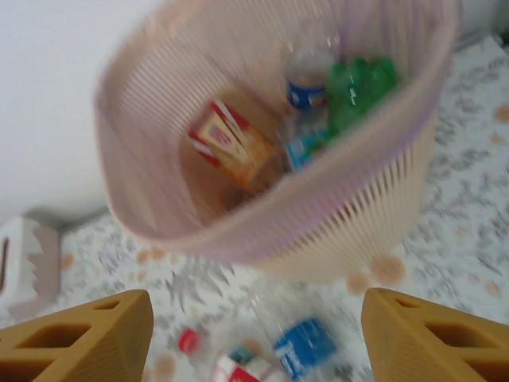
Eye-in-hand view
- tool tip to the blue label at x=301, y=97 along axis (cm): 28.8
- the blue label at x=301, y=97 left/right from fingers (cm; use signs: + is left): -5.1
- the blue label at x=301, y=97 vertical displacement from TCP boresight, wrist camera (cm; positive means up): 1.1
